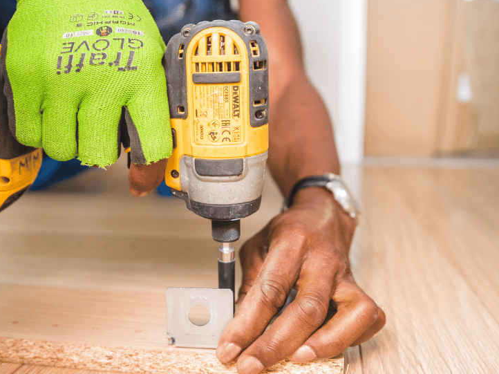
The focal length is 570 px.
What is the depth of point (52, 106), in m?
0.35
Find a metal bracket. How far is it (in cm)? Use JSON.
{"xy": [189, 307], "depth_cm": 37.6}
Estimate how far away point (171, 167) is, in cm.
37.2
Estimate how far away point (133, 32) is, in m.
0.34
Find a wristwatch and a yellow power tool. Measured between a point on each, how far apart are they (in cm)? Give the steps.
Wristwatch: at (332, 187), depth ~ 47.4 cm
Yellow power tool: at (218, 125), depth ~ 34.0 cm
Offset in the image plane ~ 10.9 cm
Depth offset = 47.4 - 34.0 = 13.4 cm
Distance = sqrt(offset in the image plane**2 + depth offset**2) = sqrt(10.9**2 + 13.4**2) = 17.3 cm
